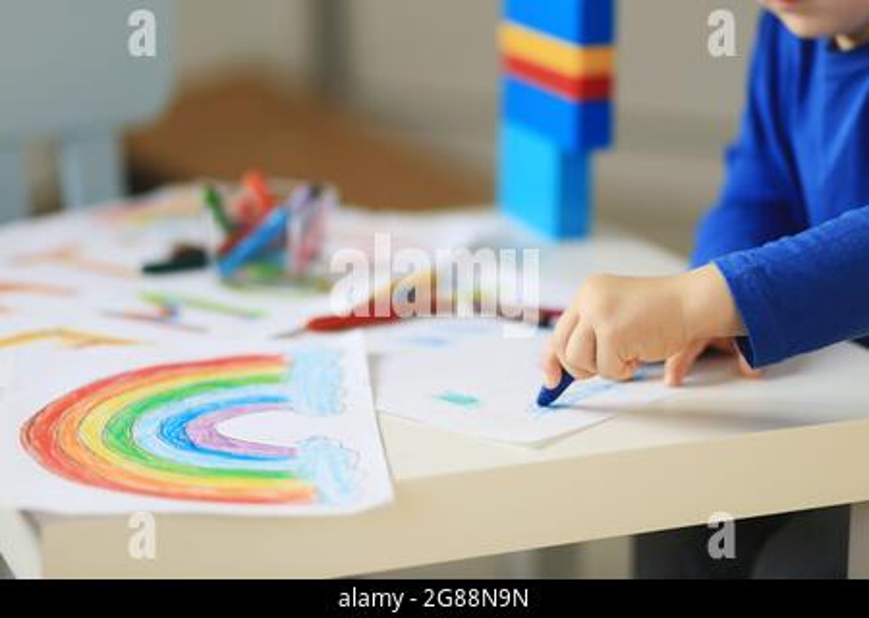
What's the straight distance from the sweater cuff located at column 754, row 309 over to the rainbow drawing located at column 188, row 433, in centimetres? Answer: 34.2 centimetres
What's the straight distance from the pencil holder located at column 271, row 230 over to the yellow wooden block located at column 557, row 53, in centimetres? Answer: 26.0 centimetres
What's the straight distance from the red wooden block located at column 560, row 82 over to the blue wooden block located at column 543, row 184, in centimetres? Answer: 8.2 centimetres
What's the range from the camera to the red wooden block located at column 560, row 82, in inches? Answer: 68.1 inches
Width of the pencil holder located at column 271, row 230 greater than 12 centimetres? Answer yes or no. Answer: no
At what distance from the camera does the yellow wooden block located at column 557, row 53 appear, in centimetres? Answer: 173.6 centimetres
